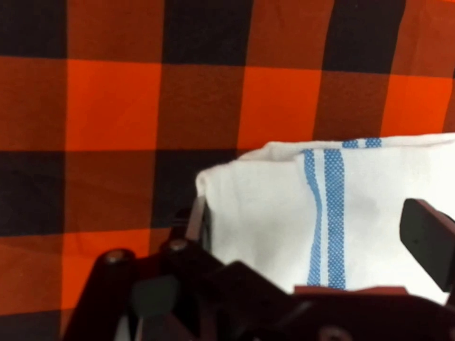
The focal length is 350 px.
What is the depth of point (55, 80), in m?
0.152
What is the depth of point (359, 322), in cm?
8.5
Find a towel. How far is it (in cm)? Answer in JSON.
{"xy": [376, 189], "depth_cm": 19.0}
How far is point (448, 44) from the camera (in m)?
0.189
